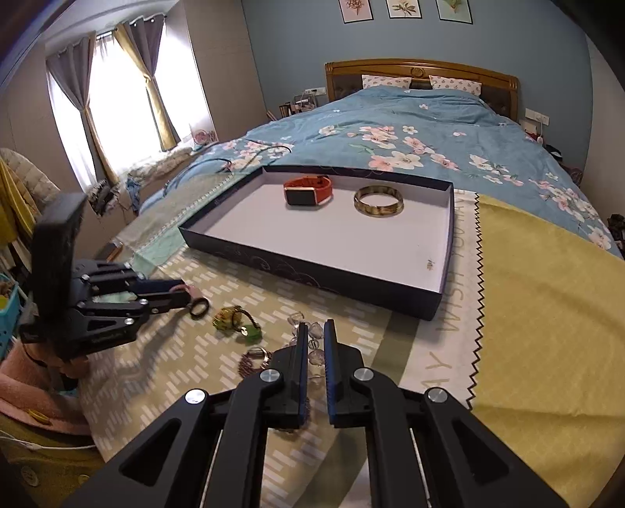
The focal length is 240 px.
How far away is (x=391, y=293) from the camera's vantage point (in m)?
0.162

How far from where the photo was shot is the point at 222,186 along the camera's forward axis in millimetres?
417

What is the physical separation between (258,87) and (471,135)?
2543 mm

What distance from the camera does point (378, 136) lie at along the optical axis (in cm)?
64.3

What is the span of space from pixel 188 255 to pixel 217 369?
169 mm

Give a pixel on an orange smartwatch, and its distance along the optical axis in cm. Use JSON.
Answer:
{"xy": [308, 191], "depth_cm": 28.7}

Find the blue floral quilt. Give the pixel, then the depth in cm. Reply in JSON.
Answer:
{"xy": [410, 136], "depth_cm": 69.7}

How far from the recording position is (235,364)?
164mm

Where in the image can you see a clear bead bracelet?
(312, 344)

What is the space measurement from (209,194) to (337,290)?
34.4 cm

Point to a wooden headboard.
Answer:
(422, 74)

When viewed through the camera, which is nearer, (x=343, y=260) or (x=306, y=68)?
(x=343, y=260)

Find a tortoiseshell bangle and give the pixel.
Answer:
[378, 201]

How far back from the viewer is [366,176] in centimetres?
30.1

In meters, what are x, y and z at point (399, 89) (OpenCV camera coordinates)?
(0.686, -1.445, 1.415)

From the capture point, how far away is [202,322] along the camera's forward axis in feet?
0.647

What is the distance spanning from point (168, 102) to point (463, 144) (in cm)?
264.4

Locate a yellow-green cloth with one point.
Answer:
(547, 312)

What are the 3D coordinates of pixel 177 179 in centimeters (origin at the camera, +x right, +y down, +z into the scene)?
(-61.3, -41.3, 90.0)

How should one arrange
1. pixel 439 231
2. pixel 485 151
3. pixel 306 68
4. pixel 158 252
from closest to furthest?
pixel 439 231 < pixel 158 252 < pixel 485 151 < pixel 306 68

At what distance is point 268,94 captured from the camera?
230.6 centimetres

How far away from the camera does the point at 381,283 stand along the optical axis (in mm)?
161
